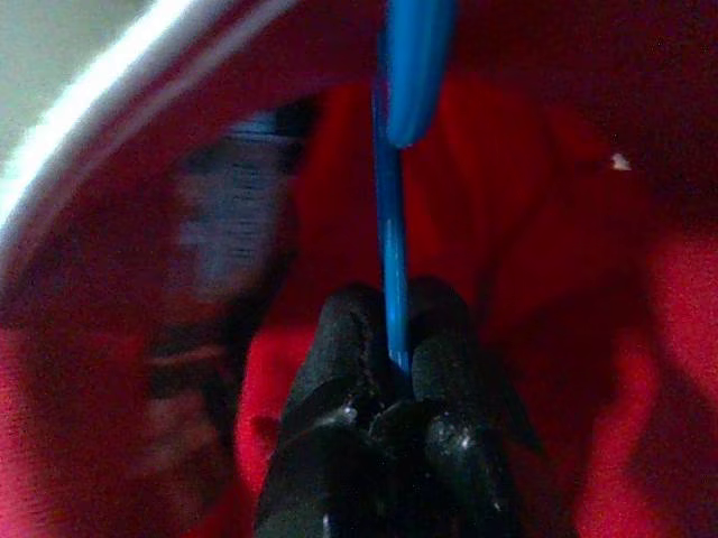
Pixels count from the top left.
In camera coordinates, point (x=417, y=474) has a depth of 6 centimeters.
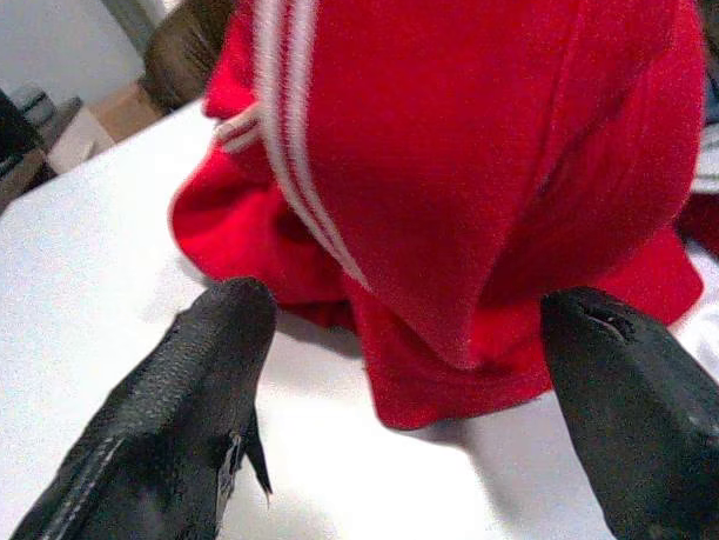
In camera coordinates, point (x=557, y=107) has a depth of 7 centimeters.
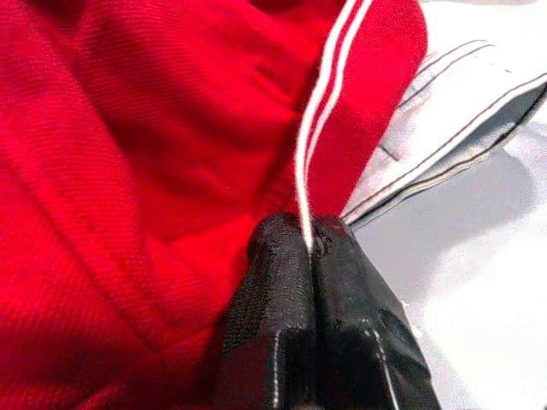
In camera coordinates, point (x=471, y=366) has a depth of 11 centimeters.
